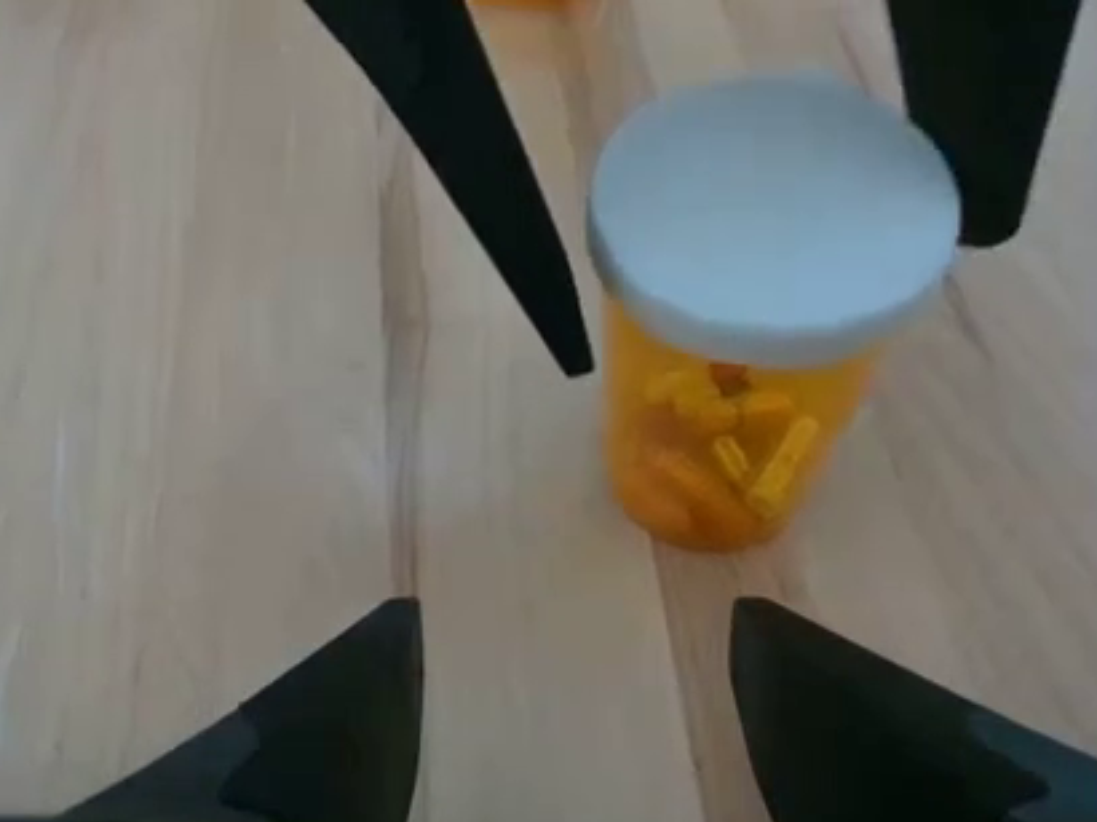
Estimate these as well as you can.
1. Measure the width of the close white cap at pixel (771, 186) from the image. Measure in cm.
4.4
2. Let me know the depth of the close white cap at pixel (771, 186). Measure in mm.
105
